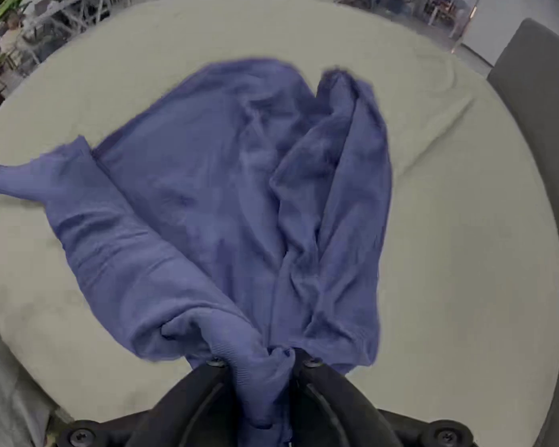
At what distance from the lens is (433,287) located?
20.6 centimetres

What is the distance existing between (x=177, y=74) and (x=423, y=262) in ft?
1.44

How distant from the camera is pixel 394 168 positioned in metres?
0.25

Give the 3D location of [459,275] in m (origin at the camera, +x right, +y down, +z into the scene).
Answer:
(0.211, 0.052, 0.207)

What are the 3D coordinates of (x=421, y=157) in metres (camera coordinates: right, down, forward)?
(0.193, -0.094, 0.266)

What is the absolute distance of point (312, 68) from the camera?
0.33 m

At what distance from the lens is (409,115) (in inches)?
12.03

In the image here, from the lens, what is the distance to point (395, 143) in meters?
0.27

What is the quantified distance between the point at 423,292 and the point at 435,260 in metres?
0.04

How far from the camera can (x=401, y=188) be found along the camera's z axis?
0.24 meters

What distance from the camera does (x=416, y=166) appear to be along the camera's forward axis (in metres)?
0.26

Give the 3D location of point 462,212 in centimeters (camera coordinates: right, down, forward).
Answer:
(24.1, -2.2, 23.9)

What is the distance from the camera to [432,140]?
0.946ft

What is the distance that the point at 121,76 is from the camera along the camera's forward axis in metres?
0.30
